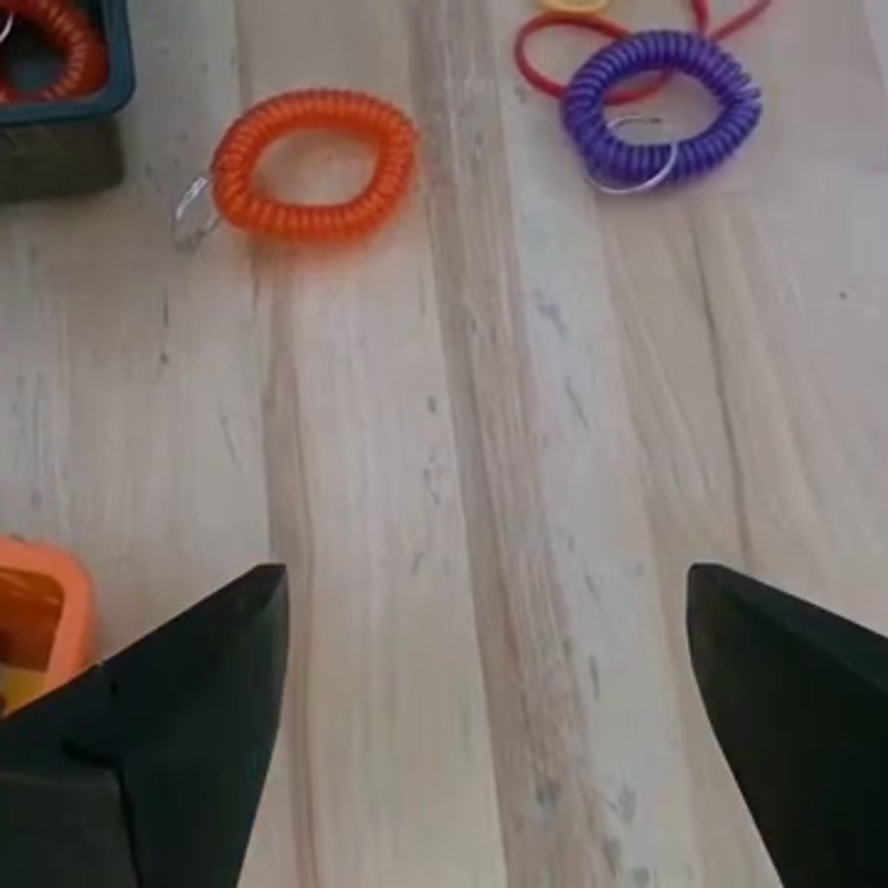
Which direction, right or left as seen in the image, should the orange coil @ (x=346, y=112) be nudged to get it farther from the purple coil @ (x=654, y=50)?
left

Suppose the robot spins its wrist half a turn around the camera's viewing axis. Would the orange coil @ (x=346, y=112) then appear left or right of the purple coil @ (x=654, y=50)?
right

